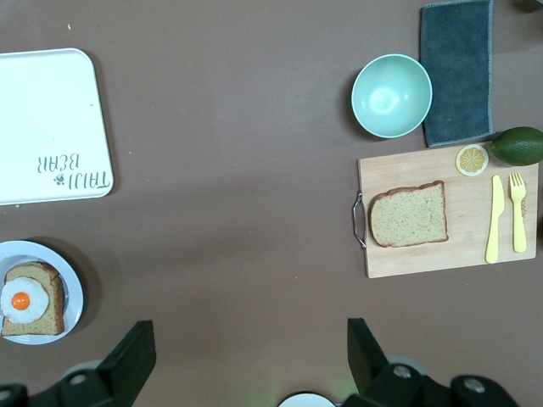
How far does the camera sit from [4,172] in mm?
619

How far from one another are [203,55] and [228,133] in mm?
142

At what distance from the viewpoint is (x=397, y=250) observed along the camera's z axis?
2.084 ft

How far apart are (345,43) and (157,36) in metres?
0.330

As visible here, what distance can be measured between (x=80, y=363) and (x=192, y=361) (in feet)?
0.805

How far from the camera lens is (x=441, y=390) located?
0.102m

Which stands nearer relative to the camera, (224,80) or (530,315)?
(224,80)

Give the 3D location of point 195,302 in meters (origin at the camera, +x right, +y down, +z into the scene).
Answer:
(-0.159, 0.200, 0.672)

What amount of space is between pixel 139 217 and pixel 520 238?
737 mm

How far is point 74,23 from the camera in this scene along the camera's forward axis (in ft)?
1.864

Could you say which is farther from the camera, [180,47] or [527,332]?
[527,332]

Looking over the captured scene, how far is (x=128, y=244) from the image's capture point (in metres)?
0.650

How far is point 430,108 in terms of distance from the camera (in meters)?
0.589

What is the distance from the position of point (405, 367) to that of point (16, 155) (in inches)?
29.34

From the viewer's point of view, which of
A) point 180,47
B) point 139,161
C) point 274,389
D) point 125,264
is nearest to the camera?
point 180,47

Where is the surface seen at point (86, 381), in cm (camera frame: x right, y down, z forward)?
(-5.9, 5.5, 10.2)

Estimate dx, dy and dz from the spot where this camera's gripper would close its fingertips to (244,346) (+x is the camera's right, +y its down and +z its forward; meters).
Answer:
(-0.049, 0.239, 0.526)

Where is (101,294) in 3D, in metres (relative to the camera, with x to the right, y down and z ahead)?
(-0.355, 0.186, 0.673)

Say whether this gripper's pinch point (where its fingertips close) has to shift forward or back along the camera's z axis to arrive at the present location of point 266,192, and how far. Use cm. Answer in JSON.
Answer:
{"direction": "forward", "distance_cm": 46.1}

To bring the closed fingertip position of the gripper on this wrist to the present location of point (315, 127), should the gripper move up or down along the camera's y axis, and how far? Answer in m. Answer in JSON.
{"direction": "up", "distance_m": 0.201}

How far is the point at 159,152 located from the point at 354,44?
1.314 feet

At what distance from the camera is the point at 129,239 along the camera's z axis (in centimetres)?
64.7

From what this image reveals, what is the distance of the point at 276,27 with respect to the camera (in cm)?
56.6

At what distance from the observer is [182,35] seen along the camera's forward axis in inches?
22.45

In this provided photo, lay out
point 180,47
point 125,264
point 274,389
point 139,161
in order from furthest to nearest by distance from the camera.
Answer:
point 274,389
point 125,264
point 139,161
point 180,47

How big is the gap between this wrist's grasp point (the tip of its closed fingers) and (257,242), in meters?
0.481

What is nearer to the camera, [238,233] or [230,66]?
[230,66]
